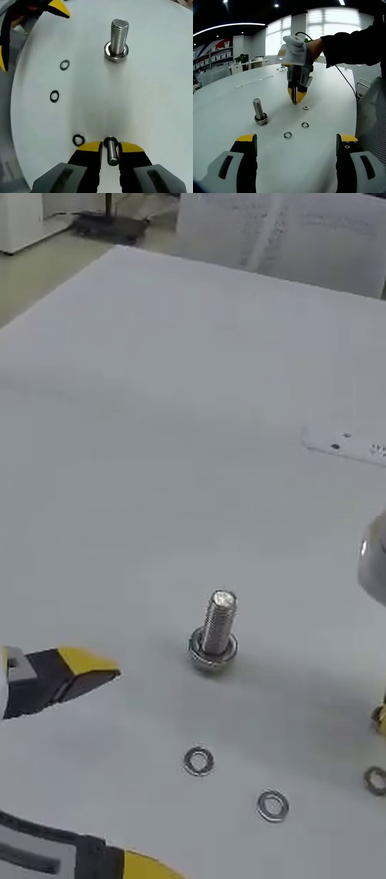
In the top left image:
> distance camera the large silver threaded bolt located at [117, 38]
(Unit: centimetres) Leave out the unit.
9.8
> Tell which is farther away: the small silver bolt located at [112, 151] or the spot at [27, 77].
spot at [27, 77]
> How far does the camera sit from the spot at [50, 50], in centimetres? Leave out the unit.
16.4
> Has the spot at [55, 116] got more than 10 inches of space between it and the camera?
No.
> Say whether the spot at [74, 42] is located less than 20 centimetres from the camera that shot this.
Yes.
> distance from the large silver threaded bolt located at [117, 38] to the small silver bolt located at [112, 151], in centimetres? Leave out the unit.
12.4
